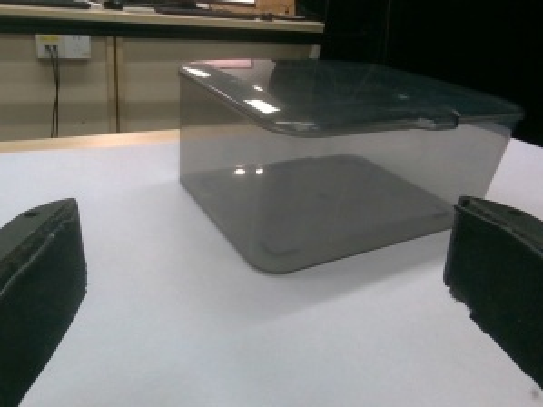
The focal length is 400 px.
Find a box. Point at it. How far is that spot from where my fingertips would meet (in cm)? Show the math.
Where the fingertips would meet: pixel (259, 215), depth: about 11.4 cm
Box: pixel (336, 160), depth: about 23.0 cm
Ahead = object depth - fingertip depth = 23.0 - 11.4 = 11.6 cm
Right of the fingertips: about 5.5 cm
Down from the fingertips: about -2.4 cm
Straight-line distance = sqrt(ahead^2 + right^2 + down^2) = sqrt(11.6^2 + 5.5^2 + (-2.4)^2) = 13.1 cm
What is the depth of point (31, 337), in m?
0.069
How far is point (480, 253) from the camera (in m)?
0.083
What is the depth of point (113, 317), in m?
0.212
